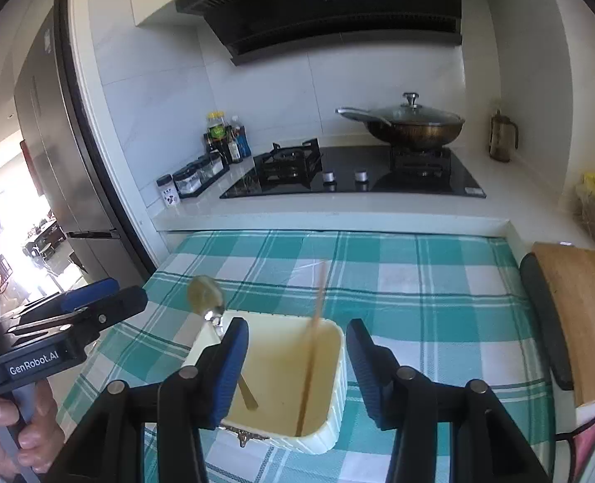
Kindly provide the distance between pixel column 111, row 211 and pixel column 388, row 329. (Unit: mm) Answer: Roughly 897 millimetres
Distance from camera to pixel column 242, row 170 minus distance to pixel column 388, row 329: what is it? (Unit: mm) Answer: Roughly 615 millimetres
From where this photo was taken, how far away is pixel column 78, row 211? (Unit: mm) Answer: Roughly 848 millimetres
